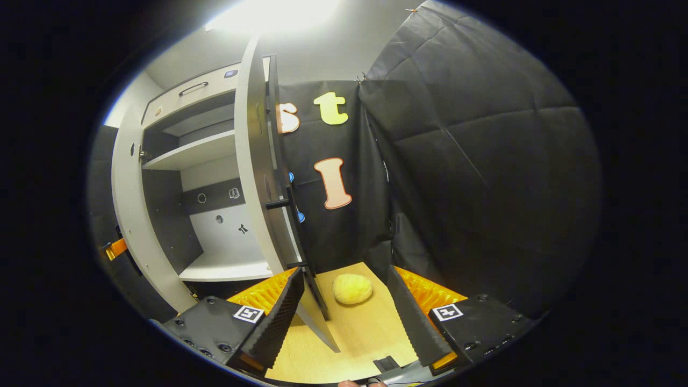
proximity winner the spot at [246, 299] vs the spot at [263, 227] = spot at [246, 299]
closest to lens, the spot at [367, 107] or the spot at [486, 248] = spot at [486, 248]
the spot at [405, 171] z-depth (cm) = 76.5
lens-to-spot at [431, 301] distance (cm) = 7.8
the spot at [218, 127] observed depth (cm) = 42.2
